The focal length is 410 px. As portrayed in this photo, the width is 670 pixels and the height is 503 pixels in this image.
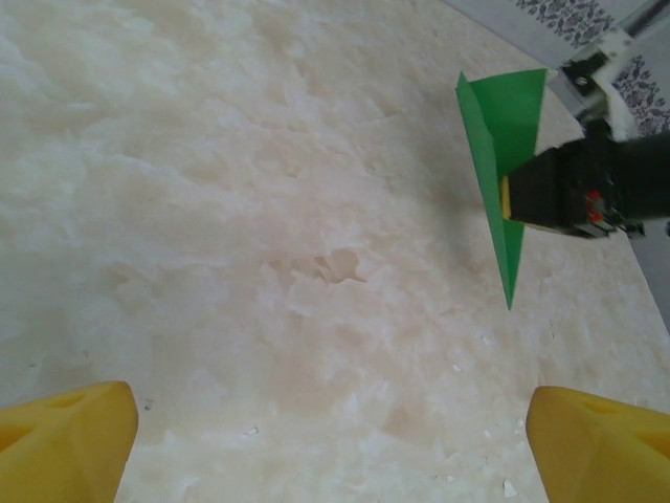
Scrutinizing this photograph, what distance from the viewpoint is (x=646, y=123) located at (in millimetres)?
715

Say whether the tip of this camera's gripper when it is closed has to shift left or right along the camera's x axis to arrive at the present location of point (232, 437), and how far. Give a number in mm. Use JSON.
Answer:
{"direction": "left", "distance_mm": 51}

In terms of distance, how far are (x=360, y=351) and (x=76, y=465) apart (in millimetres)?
223

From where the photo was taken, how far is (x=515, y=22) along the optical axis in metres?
0.70

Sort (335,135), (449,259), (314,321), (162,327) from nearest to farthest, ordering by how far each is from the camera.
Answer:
(162,327), (314,321), (335,135), (449,259)

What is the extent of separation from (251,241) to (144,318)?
8.2cm

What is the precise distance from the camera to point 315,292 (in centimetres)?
28.2

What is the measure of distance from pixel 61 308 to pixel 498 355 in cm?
33.5

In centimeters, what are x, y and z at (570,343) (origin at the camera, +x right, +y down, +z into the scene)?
(26.1, 9.5, 44.1)

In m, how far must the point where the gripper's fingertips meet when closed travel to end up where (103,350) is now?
0.15

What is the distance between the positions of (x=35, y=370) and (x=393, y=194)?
28.5cm

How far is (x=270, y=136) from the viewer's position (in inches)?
12.28

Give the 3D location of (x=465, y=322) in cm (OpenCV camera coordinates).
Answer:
(11.9, 5.8, 35.8)

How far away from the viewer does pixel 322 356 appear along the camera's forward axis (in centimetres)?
26.7

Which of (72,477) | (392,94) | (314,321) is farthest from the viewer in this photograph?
(392,94)

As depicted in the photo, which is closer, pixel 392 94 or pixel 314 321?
pixel 314 321

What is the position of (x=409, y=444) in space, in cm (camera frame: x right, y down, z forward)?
(5.6, 12.9, 27.8)

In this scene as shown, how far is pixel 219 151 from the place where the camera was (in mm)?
281

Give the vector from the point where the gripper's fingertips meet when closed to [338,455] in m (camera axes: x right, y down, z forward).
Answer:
(0.006, 0.087, 0.154)

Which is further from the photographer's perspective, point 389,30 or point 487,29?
point 487,29

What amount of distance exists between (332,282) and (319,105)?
163 mm

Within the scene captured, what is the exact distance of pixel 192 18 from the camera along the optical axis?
0.31m

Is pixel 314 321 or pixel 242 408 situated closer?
pixel 242 408

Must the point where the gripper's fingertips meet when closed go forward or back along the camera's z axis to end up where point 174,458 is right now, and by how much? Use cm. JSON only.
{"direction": "forward", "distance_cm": 10.6}

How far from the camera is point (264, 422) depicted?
9.07 inches

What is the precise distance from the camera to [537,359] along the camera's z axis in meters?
0.40

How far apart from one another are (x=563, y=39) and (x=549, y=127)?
242mm
